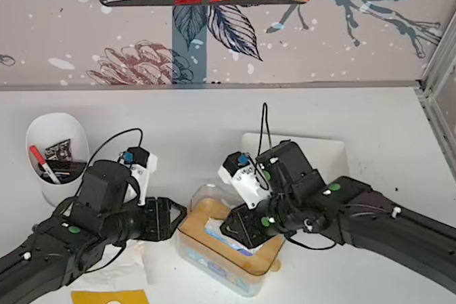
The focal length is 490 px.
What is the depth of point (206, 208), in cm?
94.2
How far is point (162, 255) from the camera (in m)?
0.95
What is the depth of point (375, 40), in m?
1.21
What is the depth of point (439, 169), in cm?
108.2
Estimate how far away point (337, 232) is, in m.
0.62
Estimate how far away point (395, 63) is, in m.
1.25
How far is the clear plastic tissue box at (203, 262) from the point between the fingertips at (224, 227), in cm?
8.5
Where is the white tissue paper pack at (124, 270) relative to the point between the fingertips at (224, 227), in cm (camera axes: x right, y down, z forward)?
-17.5, 7.1, -1.4
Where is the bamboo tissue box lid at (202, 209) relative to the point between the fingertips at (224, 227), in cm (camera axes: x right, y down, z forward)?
-3.5, -2.0, 7.4
